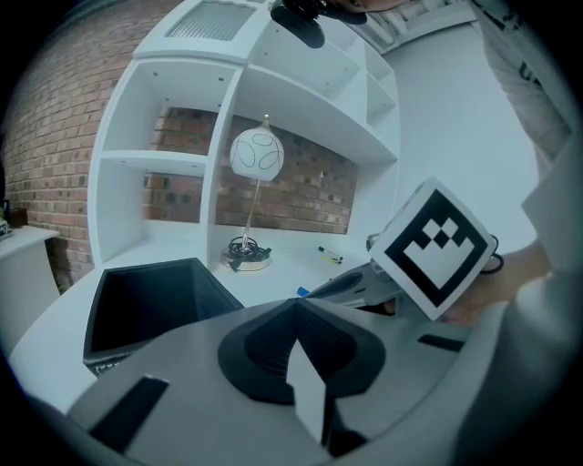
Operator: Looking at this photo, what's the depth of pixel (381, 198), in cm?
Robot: 60.9
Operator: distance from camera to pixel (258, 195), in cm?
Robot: 58.1
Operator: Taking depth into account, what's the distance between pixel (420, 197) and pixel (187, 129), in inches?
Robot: 27.3
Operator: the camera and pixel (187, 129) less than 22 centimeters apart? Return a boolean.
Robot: false
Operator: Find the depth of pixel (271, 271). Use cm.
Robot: 36.5
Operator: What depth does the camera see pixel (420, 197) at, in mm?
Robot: 62
